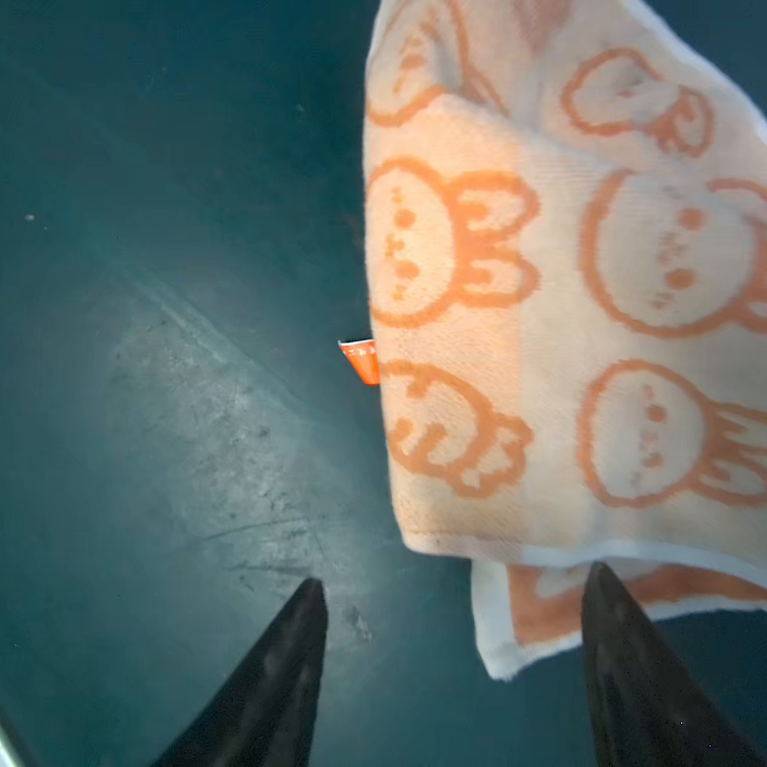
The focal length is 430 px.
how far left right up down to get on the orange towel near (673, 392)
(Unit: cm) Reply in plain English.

7.3cm to the right and 2.2cm up should do it.

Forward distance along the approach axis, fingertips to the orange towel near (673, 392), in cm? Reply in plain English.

4.8cm more.

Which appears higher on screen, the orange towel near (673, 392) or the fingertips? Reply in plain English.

The orange towel near (673, 392) is higher in the image.

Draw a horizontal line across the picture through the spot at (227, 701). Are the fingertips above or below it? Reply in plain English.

In the picture, the fingertips are above the spot at (227, 701).

